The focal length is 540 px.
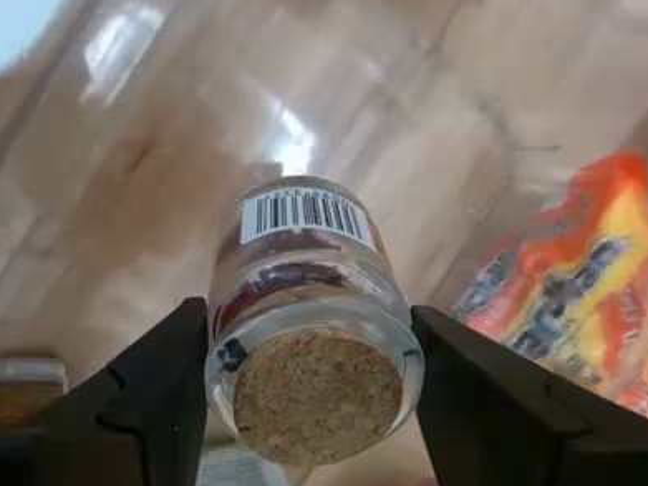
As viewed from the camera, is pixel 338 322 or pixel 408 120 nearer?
pixel 338 322

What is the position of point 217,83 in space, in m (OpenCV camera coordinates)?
(-0.038, -0.057, 0.190)

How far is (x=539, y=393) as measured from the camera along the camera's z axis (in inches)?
2.81

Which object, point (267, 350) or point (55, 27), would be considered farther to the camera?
point (55, 27)

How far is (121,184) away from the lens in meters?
0.19

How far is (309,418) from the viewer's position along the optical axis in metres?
0.09

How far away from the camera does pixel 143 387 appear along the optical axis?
0.07 metres

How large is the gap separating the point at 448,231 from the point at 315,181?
0.12 meters

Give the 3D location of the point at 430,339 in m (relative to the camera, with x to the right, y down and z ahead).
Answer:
(0.017, 0.016, 0.093)

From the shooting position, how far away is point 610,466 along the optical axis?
0.181 ft

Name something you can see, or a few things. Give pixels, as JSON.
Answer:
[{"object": "small cork-stoppered glass jar", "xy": [310, 324]}]

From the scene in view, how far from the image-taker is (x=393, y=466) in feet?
0.81

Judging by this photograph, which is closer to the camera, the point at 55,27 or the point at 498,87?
the point at 55,27

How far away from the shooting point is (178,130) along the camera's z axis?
18.9 centimetres

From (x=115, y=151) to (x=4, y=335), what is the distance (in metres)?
0.08

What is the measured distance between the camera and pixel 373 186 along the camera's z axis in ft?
0.71

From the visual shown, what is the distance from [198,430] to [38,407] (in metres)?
0.11

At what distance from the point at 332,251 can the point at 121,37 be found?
4.93 inches
